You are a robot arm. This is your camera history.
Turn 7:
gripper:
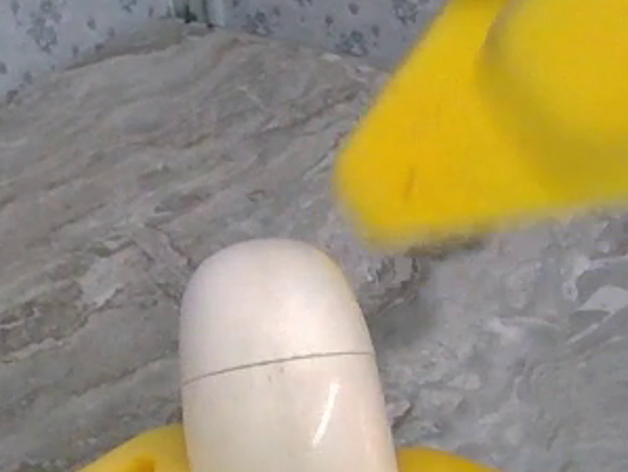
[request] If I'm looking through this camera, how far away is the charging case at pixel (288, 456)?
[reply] Approximately 74 mm
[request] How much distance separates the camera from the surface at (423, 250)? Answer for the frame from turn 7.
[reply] Approximately 514 mm
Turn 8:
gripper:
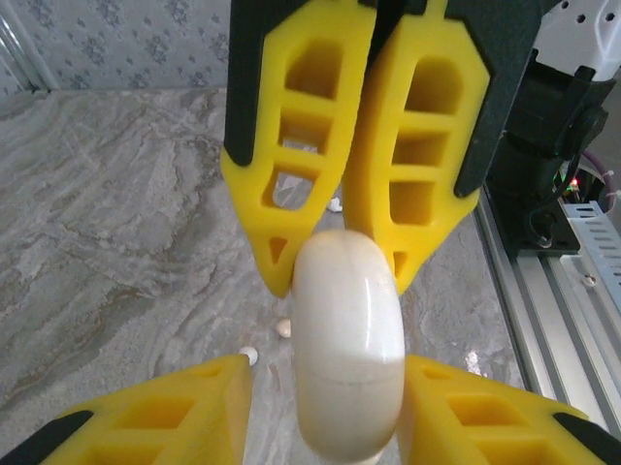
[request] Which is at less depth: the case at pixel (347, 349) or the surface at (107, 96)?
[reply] The case at pixel (347, 349)
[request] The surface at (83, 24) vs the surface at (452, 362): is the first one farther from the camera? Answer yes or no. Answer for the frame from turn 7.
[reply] Yes
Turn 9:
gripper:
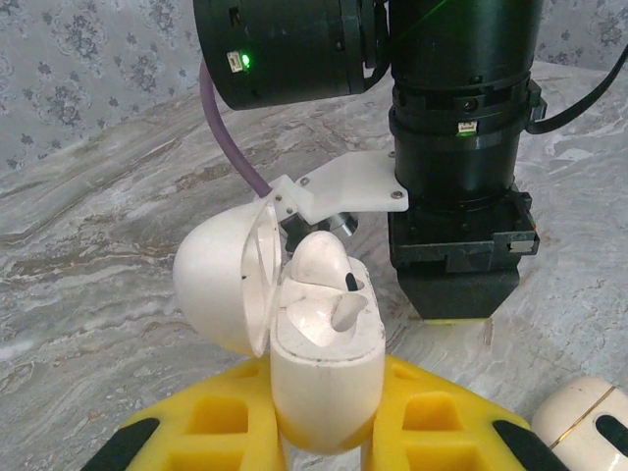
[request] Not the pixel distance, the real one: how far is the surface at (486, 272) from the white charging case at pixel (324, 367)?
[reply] Approximately 158 mm
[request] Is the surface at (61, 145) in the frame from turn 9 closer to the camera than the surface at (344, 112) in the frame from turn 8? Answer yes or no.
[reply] No
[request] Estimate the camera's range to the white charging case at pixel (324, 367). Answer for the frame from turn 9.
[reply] Approximately 58 mm
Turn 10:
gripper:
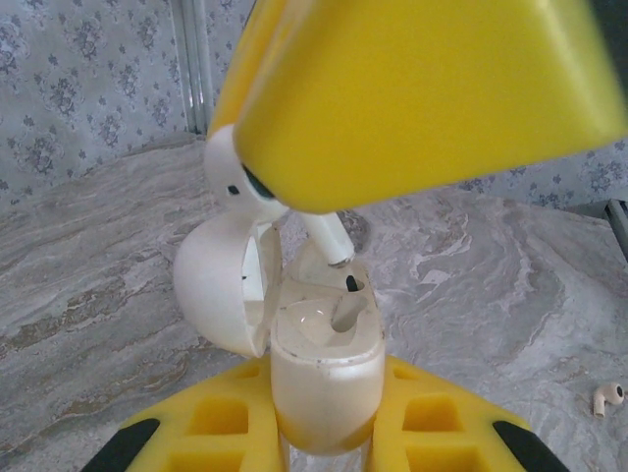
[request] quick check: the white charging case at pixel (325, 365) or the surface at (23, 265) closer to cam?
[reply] The white charging case at pixel (325, 365)
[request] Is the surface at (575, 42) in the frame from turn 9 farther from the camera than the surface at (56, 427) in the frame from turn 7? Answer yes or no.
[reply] Yes
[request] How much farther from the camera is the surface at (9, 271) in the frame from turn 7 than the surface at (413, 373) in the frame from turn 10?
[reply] 424 mm
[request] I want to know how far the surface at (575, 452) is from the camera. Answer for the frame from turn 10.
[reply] Approximately 251 mm
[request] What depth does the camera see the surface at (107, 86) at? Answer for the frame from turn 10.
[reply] Approximately 582 mm
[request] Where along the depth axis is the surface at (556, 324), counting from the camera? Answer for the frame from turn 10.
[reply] Approximately 348 mm
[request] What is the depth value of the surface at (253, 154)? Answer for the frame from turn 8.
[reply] Approximately 77 mm
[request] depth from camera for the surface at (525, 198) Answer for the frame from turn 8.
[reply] Approximately 406 mm
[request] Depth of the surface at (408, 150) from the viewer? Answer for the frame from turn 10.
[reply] Approximately 42 mm
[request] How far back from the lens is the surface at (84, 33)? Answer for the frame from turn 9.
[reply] Approximately 466 mm
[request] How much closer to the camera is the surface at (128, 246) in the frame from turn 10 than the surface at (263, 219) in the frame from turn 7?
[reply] 132 mm
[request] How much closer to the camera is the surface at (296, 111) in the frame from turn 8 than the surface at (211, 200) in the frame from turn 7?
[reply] 488 mm
